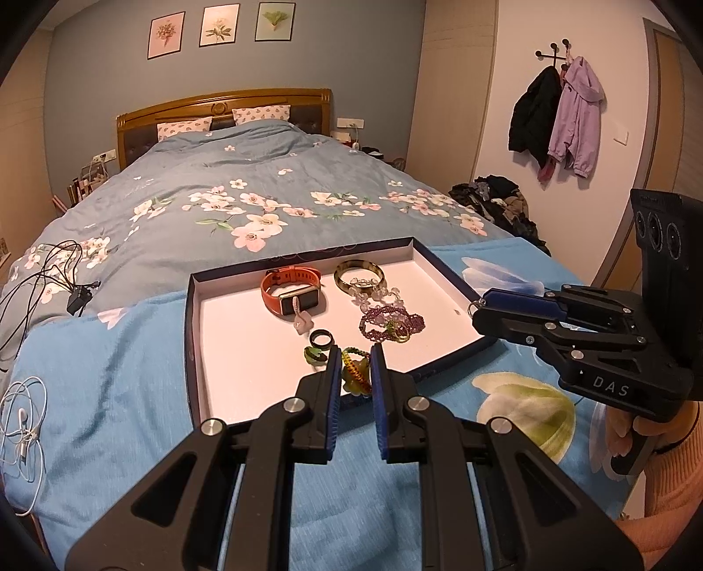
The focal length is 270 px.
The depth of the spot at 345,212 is 0.714 metres.
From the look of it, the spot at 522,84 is 1.150 metres from the camera.
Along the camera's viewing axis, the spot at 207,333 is 0.240 metres out.
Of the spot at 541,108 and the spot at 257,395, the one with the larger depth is the spot at 541,108.
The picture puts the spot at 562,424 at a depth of 0.180 metres.
